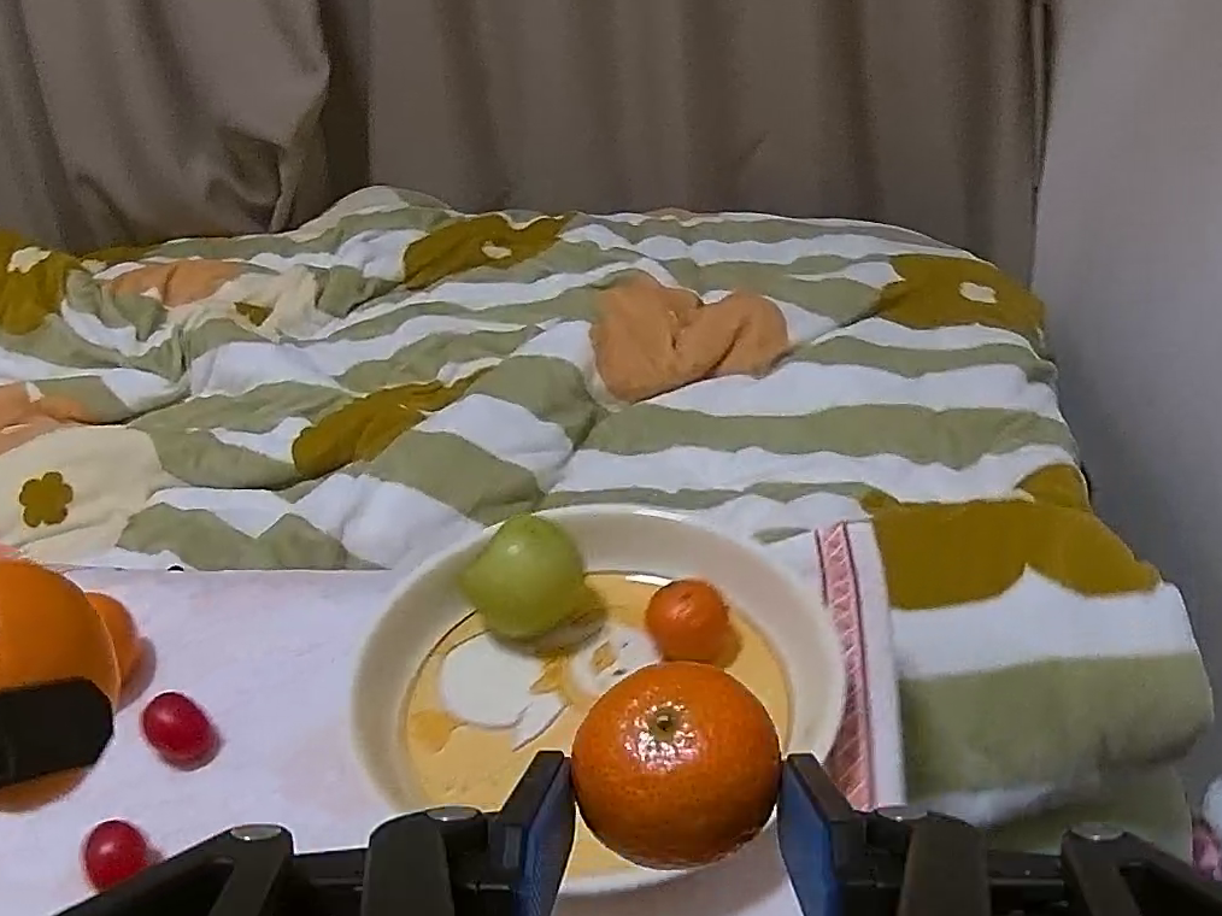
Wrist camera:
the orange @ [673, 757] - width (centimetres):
3.2
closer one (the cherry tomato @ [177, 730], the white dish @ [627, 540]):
cherry tomato
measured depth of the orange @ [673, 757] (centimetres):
13.2
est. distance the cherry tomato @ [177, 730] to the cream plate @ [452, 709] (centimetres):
12.6
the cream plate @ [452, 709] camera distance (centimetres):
37.3
